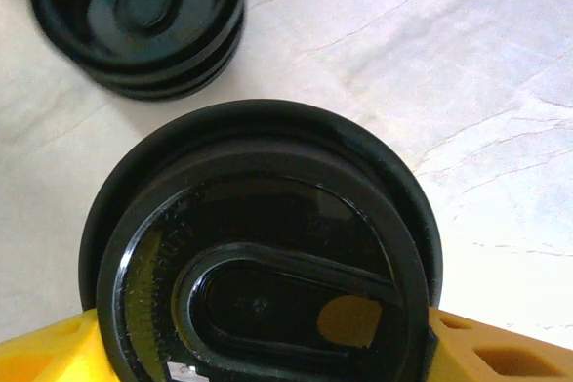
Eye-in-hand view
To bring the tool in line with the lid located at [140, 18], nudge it left.
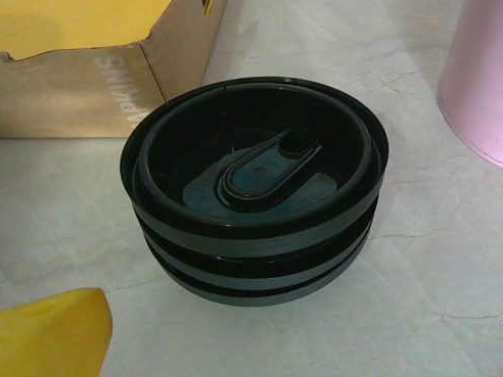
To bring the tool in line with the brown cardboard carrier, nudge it left.
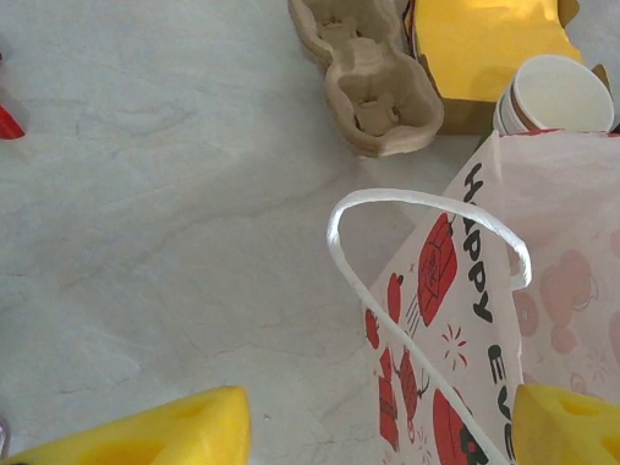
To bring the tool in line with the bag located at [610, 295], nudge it right.
